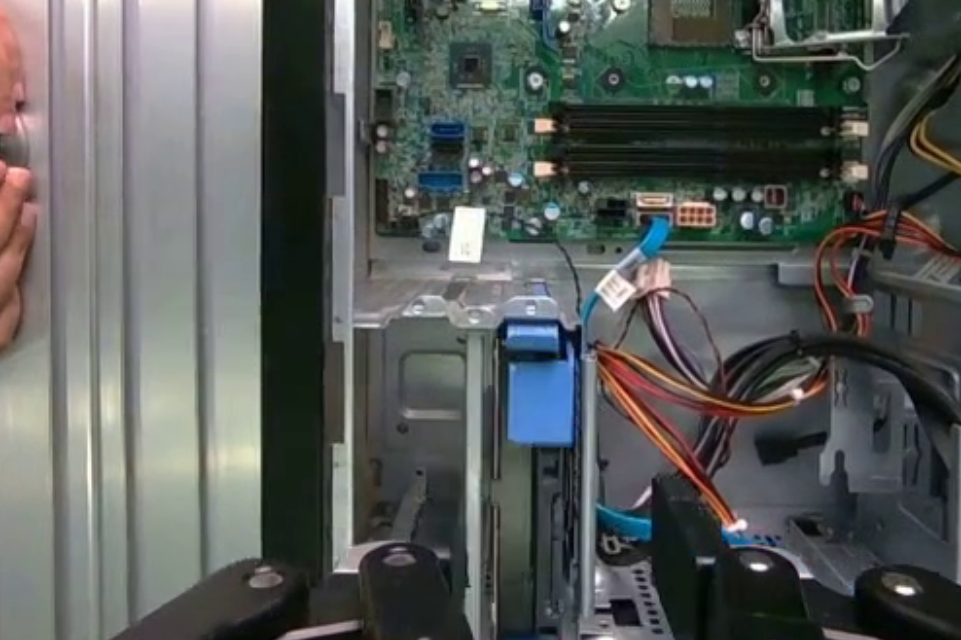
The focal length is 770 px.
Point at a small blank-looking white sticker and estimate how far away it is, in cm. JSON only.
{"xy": [467, 218], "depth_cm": 33.1}
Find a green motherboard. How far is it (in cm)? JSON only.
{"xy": [570, 90], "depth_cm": 38.7}
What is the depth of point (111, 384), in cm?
40.9
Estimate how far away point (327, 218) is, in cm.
23.4
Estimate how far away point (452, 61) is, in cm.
38.5
